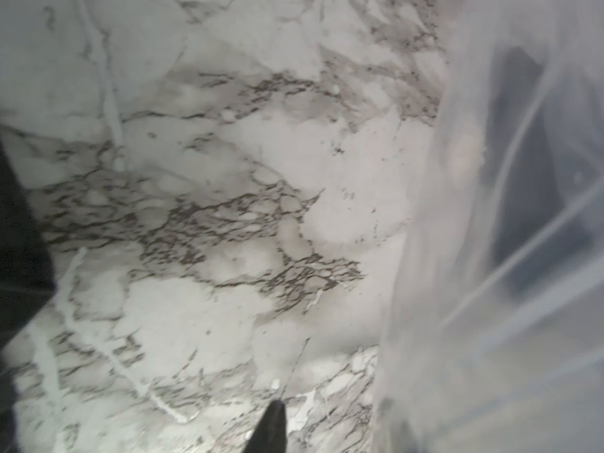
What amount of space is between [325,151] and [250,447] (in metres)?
0.134

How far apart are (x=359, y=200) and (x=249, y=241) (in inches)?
2.83

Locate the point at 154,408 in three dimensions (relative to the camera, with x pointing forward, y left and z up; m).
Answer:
(0.139, 0.057, -0.067)

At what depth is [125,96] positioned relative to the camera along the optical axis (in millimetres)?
125

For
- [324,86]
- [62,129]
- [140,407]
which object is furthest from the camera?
[324,86]

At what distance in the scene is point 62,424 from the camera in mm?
122

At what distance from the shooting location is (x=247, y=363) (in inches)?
6.34

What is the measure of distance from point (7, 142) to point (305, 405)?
6.42 inches

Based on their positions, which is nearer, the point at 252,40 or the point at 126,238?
the point at 126,238

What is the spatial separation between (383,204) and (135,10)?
0.491 feet

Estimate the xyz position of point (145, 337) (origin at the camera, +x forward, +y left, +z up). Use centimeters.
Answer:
(13.5, 5.9, -4.0)

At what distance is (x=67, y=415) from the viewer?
0.122 m

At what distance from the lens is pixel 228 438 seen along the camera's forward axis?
15.8cm

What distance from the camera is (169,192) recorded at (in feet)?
0.446

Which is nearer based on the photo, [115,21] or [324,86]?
[115,21]

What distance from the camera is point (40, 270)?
0.112m

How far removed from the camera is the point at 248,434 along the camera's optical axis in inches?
6.45

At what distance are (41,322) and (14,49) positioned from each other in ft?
0.260

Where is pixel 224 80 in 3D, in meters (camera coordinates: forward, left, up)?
(0.145, 0.032, 0.058)

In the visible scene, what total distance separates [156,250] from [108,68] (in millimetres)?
62

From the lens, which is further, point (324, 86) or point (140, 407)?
point (324, 86)

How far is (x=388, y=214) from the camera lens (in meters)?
0.210

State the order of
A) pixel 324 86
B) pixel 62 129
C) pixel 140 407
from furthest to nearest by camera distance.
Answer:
pixel 324 86 → pixel 140 407 → pixel 62 129
